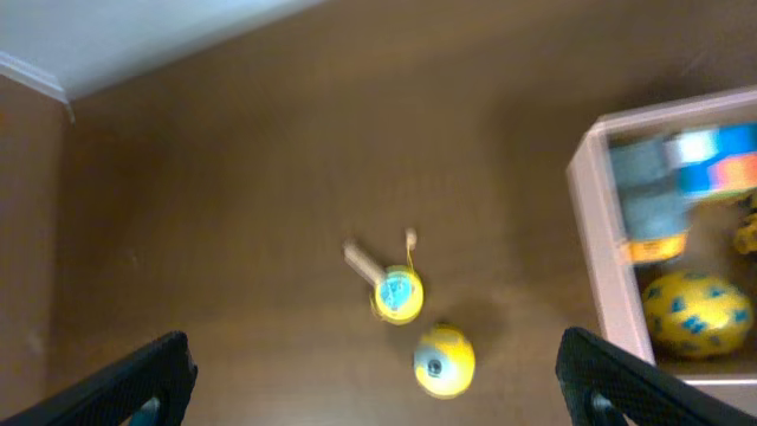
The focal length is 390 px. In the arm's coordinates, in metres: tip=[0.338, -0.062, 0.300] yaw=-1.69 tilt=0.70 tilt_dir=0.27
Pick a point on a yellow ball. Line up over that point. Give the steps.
Yellow ball: at (698, 308)
Where the gripper would land: (473, 302)
Offset right in the picture ≈ 0.168 m
Offset up in the picture ≈ 0.001 m
Picture right, in the arm's axes = (cos(yaw), sin(yaw)) = (cos(-1.69), sin(-1.69)) = (-0.119, -0.993)
Picture up, in the arm's axes = (-sin(yaw), cos(yaw)) = (0.993, -0.119)
Move = offset right × picture right + offset up × picture up = 0.168 × (-0.119, -0.993) + 0.001 × (0.993, -0.119) = (-0.019, -0.167) m
Target = tip + move = (0.338, -0.062) + (-0.019, -0.167) = (0.319, -0.229) m
Distance to move = √((-0.019)² + (-0.167)²) = 0.168 m
Lined up to begin with (within 0.02 m)? 0.168 ≥ 0.02, so no
